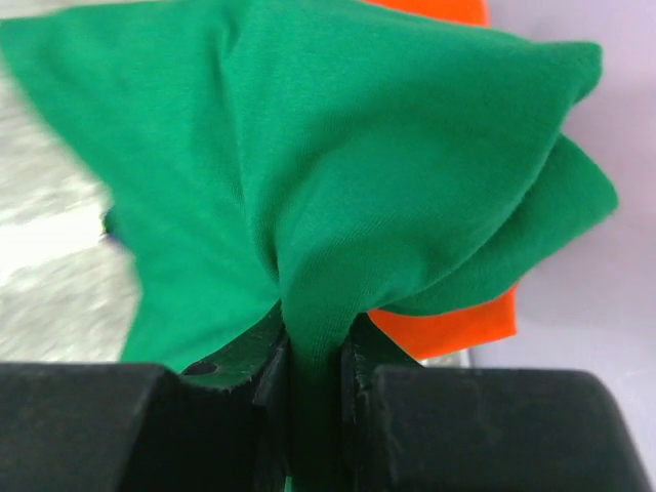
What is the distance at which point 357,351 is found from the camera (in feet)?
0.279

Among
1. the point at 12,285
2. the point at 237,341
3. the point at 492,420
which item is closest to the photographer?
the point at 492,420

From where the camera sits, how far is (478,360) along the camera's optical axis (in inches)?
15.63

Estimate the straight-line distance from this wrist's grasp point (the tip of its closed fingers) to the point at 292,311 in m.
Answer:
0.037

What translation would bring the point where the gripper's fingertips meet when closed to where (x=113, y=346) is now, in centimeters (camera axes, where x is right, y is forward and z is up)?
(-17.0, 16.5, -6.3)

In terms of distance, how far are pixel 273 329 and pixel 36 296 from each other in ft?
0.945

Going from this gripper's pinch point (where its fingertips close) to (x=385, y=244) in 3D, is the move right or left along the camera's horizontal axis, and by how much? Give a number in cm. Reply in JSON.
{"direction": "right", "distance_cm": 2.1}

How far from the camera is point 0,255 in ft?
0.949

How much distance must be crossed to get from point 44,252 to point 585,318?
0.384 m

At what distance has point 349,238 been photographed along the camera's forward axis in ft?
0.409

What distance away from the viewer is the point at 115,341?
0.314m

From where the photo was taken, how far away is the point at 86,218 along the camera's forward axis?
0.986 ft

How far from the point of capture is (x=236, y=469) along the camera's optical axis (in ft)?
0.198

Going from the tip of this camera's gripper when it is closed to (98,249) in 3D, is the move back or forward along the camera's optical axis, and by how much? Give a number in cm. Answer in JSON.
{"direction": "forward", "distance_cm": 15.6}

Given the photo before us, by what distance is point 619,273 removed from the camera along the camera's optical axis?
231 mm

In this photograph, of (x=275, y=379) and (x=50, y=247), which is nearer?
(x=275, y=379)

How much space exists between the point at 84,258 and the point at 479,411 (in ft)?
1.110

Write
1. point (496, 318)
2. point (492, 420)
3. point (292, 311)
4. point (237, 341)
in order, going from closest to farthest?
point (492, 420) → point (237, 341) → point (292, 311) → point (496, 318)

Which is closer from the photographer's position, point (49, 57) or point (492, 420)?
point (492, 420)

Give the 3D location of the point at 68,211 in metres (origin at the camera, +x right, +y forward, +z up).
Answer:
(-0.200, 0.297, 0.024)

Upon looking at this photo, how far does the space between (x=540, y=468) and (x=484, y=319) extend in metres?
0.233

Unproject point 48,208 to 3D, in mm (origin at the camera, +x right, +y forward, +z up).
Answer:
(-212, 294, 26)

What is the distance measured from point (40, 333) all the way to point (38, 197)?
0.102 meters

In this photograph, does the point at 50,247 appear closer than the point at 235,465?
No

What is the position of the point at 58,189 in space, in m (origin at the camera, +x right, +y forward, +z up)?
(-0.205, 0.294, 0.040)

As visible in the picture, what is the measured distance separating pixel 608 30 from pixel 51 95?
0.337m

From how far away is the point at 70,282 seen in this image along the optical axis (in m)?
0.302
